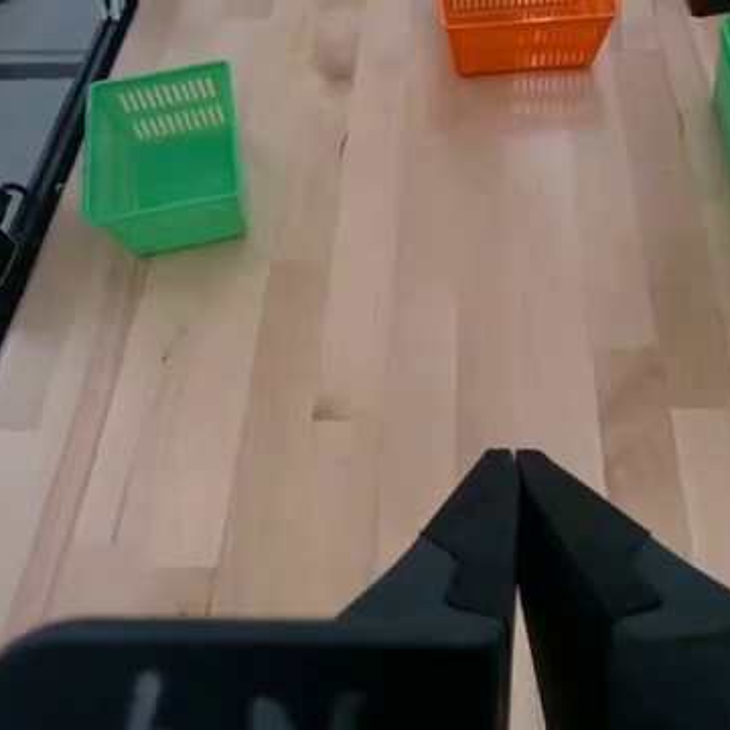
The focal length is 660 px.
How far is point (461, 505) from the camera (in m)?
0.081
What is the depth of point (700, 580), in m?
0.064
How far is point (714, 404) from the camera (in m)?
0.439
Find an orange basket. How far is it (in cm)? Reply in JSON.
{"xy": [509, 33], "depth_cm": 57.1}
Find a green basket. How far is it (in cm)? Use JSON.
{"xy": [161, 171], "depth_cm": 55.3}
